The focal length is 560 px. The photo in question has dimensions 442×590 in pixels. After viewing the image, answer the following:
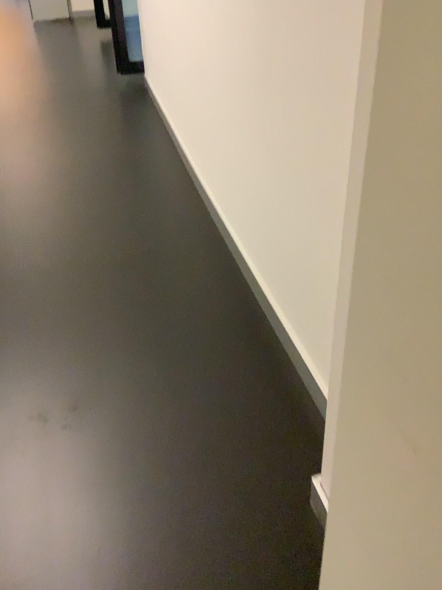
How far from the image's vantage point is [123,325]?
1.83m

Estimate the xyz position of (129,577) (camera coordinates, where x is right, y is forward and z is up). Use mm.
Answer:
(-184, 1165, -567)

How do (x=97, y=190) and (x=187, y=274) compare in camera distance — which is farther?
(x=97, y=190)

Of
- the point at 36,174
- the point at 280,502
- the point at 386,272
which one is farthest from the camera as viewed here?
the point at 36,174

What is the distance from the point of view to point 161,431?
1468mm

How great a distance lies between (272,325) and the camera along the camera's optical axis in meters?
1.77

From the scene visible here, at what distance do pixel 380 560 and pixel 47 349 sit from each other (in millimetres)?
1318

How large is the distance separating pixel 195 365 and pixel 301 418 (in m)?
0.36

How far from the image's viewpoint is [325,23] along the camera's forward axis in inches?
41.6

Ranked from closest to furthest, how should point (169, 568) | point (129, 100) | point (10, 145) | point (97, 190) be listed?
point (169, 568), point (97, 190), point (10, 145), point (129, 100)

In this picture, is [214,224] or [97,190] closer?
[214,224]

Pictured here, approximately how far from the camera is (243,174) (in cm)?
184

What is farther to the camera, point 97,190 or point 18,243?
point 97,190

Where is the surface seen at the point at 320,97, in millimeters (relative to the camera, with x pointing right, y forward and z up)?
(205, 1149, 409)

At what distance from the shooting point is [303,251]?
1.44m

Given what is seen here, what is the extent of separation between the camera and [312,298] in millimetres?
1441

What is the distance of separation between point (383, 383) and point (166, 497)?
0.88m

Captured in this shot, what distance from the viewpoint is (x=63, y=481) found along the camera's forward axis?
1352 mm

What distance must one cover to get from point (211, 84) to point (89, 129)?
157cm

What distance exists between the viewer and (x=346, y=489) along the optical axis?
72cm

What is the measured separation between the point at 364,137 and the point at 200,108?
1.84 meters

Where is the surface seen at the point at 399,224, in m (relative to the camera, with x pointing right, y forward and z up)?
(0.15, 0.47, 0.06)

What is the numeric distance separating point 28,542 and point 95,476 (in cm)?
20
